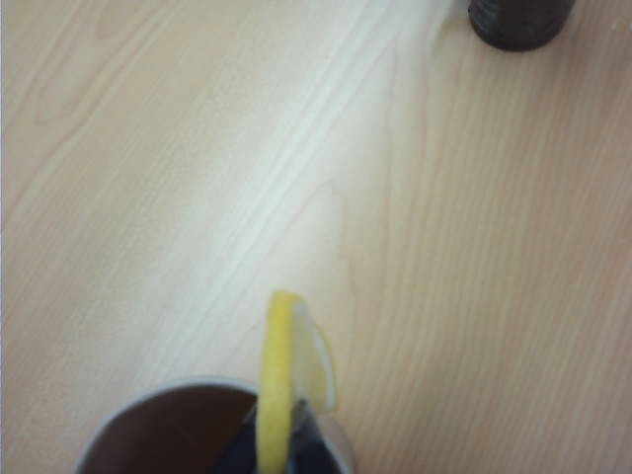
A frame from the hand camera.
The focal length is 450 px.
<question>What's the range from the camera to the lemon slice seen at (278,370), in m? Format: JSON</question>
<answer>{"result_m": 0.088}</answer>
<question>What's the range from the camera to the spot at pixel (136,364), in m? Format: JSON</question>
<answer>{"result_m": 0.217}</answer>
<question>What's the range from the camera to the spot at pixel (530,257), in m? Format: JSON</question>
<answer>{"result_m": 0.202}</answer>
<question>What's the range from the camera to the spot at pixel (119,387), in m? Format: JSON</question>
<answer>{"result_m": 0.215}</answer>
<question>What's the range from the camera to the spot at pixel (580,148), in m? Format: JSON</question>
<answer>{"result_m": 0.213}</answer>
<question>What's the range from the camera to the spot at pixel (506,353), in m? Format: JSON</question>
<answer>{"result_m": 0.191}</answer>
